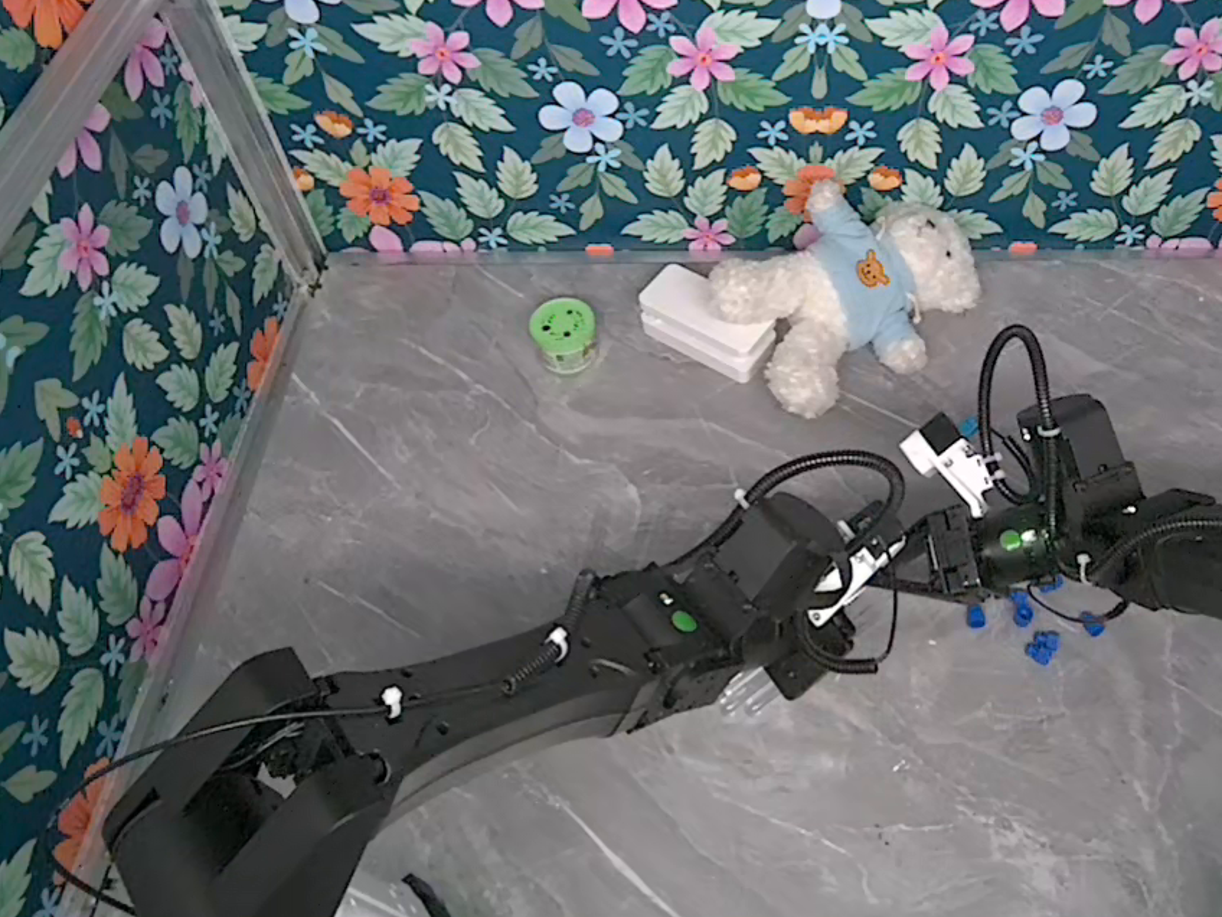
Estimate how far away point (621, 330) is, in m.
1.16
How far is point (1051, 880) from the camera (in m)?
0.81
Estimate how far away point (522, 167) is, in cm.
116.5
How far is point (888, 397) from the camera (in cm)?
110.7
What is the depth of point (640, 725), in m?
0.61
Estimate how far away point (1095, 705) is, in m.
0.90
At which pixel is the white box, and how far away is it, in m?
(679, 312), 1.118 m
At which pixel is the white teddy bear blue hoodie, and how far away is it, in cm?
(868, 283), 109.5 cm
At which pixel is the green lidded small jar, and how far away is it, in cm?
(565, 333), 110.2 cm
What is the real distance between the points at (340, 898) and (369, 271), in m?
0.89
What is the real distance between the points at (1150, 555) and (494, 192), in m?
0.82
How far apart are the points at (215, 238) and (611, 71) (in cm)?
44.4
